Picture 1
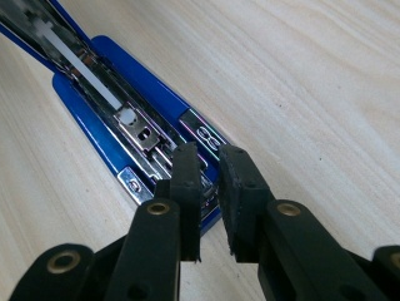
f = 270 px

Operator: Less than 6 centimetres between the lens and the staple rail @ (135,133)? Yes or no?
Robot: No
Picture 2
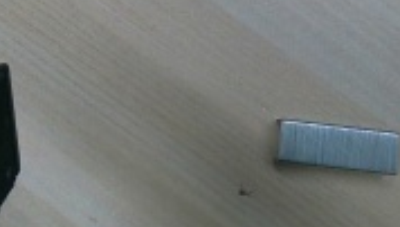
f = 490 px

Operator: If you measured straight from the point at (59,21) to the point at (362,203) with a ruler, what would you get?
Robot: The distance of the point at (59,21) from the point at (362,203) is about 10.9 centimetres.
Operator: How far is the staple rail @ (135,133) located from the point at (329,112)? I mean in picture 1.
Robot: The distance separating the staple rail @ (135,133) and the point at (329,112) is roughly 10.3 centimetres.
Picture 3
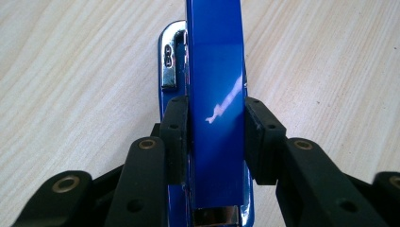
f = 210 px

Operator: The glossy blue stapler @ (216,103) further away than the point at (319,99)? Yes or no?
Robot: No
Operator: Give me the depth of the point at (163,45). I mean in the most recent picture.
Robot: The distance from the camera to the point at (163,45) comes out to 12.8 centimetres.
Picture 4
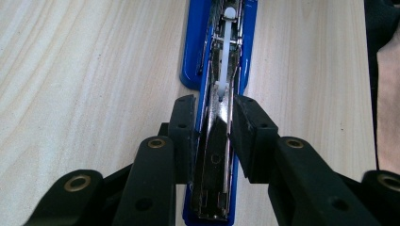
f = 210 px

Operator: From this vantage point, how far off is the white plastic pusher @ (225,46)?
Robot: The white plastic pusher @ (225,46) is at a depth of 12.7 centimetres.
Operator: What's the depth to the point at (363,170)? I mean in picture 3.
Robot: The picture puts the point at (363,170) at a depth of 13.8 centimetres.
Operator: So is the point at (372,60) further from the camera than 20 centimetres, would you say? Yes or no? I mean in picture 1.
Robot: No
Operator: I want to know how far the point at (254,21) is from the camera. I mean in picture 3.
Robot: Seen from the camera, the point at (254,21) lies at a depth of 15.9 centimetres.
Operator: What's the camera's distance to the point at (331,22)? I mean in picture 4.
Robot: The camera sees the point at (331,22) at a depth of 19.4 centimetres.
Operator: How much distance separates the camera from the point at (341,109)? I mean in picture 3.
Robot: The distance between the lens and the point at (341,109) is 14.8 centimetres.
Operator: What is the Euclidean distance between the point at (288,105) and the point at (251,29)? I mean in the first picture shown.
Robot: The Euclidean distance from the point at (288,105) to the point at (251,29) measures 5.4 centimetres.
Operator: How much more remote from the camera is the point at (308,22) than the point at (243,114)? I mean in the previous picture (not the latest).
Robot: The difference in camera distance, the point at (308,22) minus the point at (243,114), is 7.3 centimetres.
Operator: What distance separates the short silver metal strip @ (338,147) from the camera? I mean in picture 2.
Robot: The distance from the camera to the short silver metal strip @ (338,147) is 14.5 centimetres.
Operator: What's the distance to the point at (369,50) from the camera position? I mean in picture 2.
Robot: From where the picture was taken, the point at (369,50) is about 15.4 centimetres away.
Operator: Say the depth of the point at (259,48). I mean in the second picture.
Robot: The z-distance from the camera to the point at (259,48) is 15.3 centimetres.
